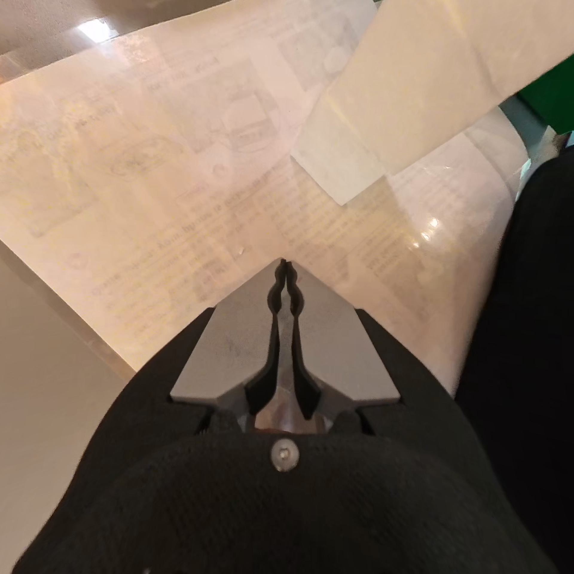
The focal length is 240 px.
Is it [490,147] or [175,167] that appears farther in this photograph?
[490,147]

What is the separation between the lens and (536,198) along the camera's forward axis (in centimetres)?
19.9

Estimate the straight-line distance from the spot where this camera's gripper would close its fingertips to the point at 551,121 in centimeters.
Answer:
31.6

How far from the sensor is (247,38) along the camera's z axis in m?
0.15

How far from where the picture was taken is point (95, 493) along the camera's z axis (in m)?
0.05

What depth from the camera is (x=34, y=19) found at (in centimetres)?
11.5

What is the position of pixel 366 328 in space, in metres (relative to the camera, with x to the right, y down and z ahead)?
(0.029, 0.015, 0.087)

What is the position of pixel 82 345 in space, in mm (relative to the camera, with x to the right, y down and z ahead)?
(-100, 29, 118)

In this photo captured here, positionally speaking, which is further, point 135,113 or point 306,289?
point 135,113

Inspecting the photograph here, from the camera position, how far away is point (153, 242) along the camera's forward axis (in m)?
0.13

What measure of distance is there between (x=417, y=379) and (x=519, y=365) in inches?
5.49

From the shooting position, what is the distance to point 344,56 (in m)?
0.17

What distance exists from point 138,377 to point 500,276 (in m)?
0.25

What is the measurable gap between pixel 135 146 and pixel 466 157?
0.24 m

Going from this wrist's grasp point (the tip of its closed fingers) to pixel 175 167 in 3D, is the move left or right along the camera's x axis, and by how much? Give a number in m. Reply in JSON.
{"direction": "left", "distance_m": 0.062}

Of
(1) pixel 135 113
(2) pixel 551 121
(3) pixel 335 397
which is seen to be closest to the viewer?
(3) pixel 335 397

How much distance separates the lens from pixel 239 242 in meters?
0.14

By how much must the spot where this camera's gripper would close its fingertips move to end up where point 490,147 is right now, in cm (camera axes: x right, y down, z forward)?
(17.5, -10.4, 5.4)

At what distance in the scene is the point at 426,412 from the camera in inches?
2.41

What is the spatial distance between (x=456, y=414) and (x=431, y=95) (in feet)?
0.33

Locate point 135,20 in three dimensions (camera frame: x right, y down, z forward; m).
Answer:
(-0.081, -0.143, 0.129)

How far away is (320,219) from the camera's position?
159mm

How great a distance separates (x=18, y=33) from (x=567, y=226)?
0.34 m

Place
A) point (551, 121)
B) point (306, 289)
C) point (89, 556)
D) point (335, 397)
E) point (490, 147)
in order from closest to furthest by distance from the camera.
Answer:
point (89, 556) → point (335, 397) → point (306, 289) → point (490, 147) → point (551, 121)

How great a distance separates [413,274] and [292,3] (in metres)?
0.20

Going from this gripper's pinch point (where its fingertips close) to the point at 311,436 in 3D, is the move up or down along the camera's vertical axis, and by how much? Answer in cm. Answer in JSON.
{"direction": "down", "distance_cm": 4.8}

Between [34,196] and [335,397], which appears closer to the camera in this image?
[335,397]
